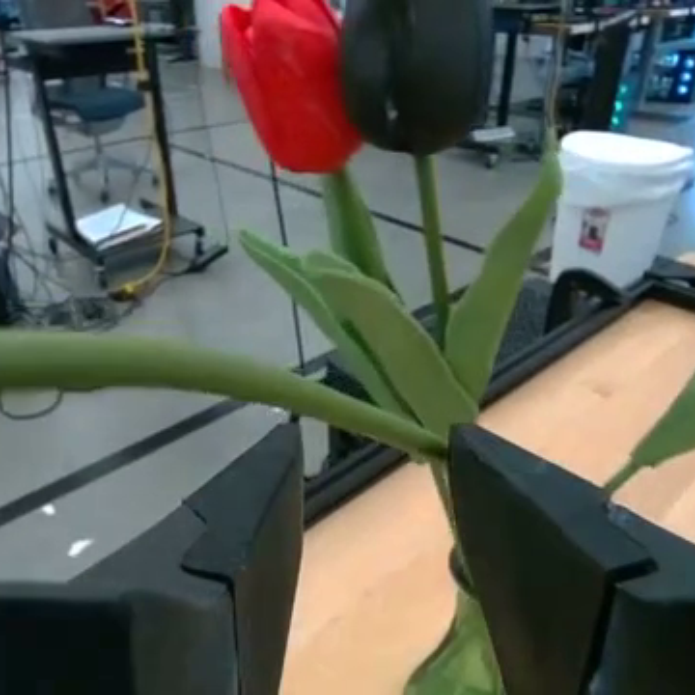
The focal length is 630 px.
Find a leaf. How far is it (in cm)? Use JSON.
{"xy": [489, 300], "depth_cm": 15.9}
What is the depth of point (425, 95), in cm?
13.8
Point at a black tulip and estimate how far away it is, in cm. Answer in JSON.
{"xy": [416, 41], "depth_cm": 13.4}
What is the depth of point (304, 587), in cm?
40.3
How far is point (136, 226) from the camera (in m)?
3.020
